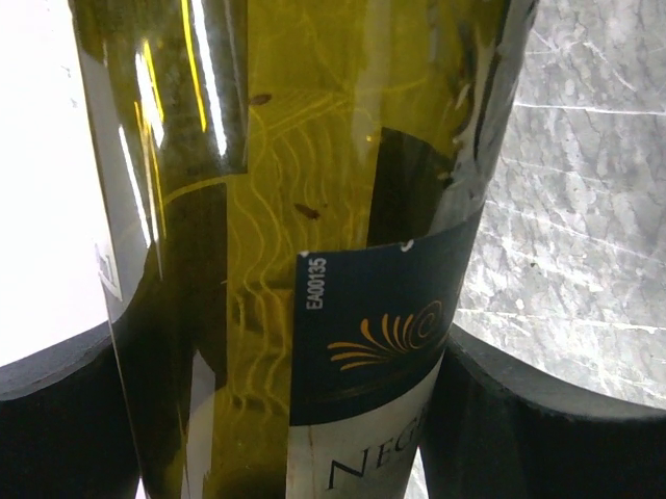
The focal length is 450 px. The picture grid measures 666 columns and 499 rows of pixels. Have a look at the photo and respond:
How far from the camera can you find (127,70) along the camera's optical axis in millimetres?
52

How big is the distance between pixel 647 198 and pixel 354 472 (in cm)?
26.5

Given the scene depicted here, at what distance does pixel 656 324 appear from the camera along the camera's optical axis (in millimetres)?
268

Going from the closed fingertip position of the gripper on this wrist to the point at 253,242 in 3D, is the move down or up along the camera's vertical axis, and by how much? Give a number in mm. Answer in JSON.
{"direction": "up", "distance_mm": 19}

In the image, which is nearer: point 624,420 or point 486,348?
point 624,420

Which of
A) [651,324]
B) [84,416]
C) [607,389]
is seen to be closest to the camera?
[84,416]

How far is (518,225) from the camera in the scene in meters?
0.337

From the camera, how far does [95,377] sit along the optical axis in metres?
0.085

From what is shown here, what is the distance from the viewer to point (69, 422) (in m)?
0.076

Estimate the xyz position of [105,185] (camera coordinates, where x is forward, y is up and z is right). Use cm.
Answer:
(6.1, 0.9, -3.2)

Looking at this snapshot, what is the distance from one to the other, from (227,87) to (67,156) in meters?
0.626

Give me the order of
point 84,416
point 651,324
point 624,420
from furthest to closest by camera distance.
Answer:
point 651,324
point 84,416
point 624,420

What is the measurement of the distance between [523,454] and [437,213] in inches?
1.52

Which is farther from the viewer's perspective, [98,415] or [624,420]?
[98,415]

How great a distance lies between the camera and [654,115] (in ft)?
0.855

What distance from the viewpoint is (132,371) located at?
0.077 metres

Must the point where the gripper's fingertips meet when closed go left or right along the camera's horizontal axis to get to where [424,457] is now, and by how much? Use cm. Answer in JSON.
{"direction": "right", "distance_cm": 3.8}

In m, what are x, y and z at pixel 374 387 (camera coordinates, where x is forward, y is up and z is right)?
(0.074, -0.023, 0.007)

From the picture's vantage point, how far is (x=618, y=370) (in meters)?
0.287

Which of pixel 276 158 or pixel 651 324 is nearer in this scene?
pixel 276 158

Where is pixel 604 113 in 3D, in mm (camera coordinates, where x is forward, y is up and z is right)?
(282, 83, 165)

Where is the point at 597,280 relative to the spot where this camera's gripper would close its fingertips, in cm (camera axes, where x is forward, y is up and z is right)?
(14.4, -0.1, 18.2)

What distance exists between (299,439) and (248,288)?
1.14 inches

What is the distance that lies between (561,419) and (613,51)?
292 millimetres

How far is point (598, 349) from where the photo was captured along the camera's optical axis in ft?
0.969

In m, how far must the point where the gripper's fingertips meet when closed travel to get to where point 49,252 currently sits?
0.540

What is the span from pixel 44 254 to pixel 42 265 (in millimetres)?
15
